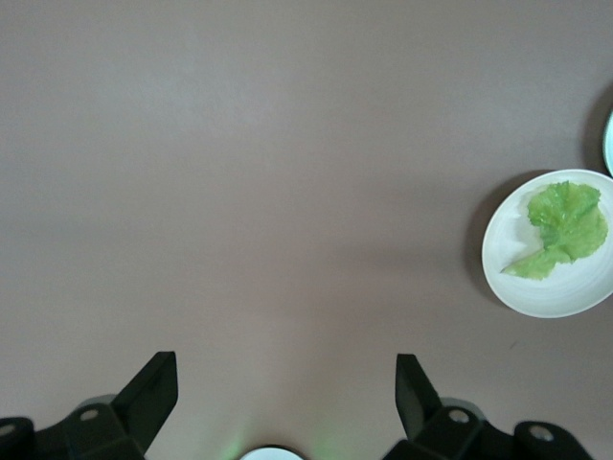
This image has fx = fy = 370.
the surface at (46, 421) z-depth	68.3 cm
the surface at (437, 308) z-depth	59.8 cm
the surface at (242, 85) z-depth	52.3 cm
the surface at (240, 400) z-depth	65.5 cm
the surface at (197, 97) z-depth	52.9 cm
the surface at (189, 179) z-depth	56.0 cm
